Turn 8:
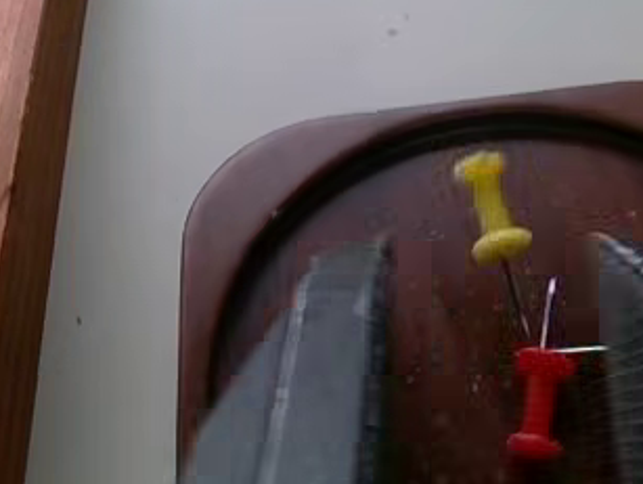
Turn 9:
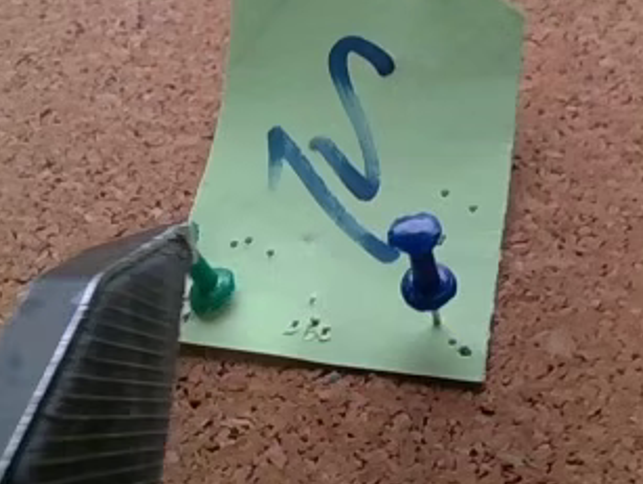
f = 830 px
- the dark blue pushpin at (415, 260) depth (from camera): 10.4 cm
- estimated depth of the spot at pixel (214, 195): 13.7 cm
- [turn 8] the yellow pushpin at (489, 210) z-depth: 10.8 cm
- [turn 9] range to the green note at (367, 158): 13.3 cm
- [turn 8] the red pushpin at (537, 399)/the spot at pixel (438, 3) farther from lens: The spot at pixel (438, 3)
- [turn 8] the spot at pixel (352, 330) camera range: 7.4 cm
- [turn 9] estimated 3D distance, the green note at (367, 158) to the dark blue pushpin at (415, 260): 3.3 cm
